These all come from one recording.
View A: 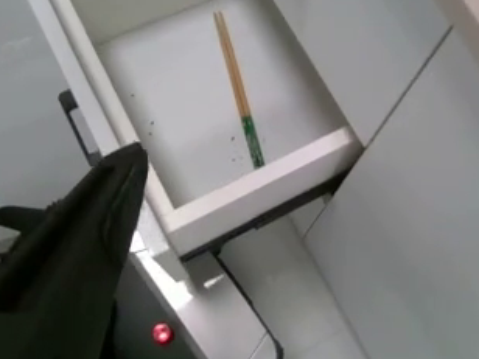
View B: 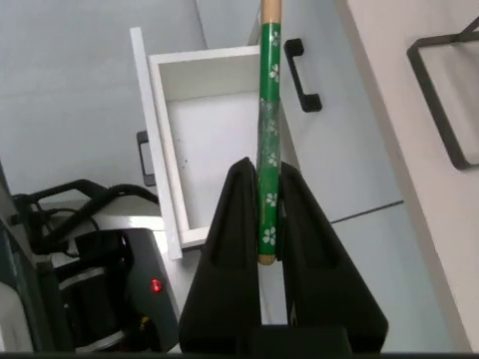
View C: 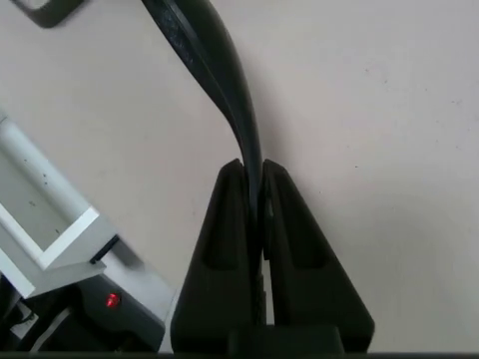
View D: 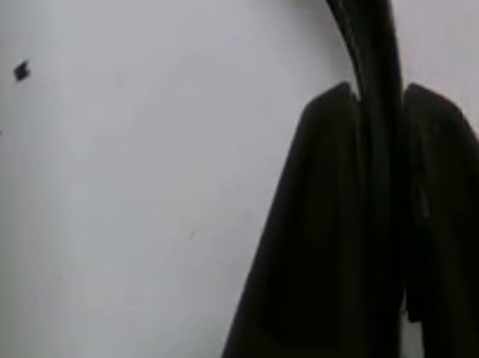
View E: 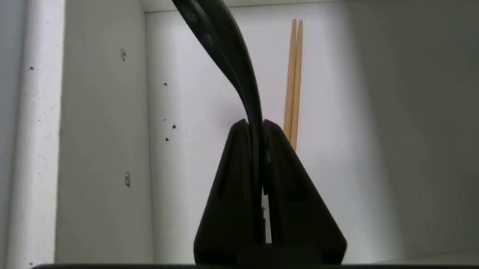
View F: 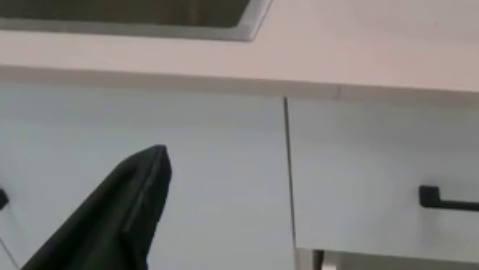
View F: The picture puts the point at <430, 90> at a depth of 42.5 centimeters.
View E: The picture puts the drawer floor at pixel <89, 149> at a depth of 13.6 centimeters.
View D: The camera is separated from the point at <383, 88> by 11.1 centimeters.
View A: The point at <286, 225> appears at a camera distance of 95.2 centimeters.
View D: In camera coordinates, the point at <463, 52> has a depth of 16.3 centimeters.
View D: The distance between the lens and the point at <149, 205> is 17.2 centimeters.
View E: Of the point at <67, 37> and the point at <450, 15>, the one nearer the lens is the point at <67, 37>.
